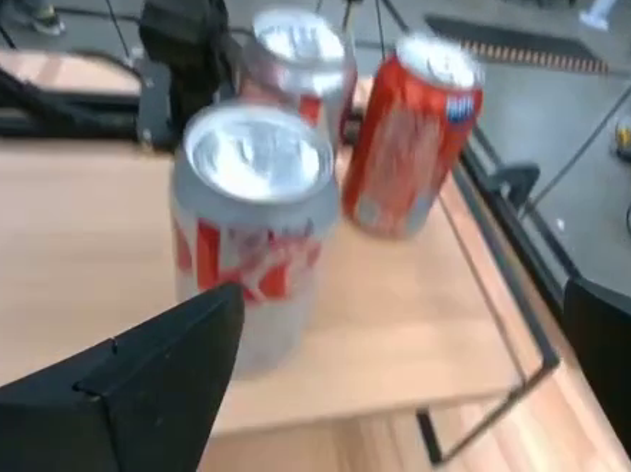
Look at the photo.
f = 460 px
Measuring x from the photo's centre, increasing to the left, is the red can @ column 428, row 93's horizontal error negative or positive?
negative
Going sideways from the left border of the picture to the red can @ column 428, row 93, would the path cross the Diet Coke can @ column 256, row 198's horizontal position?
yes
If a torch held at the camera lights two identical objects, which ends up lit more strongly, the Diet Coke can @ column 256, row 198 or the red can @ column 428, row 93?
the Diet Coke can
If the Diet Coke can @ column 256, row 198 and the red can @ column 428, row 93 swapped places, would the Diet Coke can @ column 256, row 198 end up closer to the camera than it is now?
no
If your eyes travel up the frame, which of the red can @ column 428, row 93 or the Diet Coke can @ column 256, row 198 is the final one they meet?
the red can
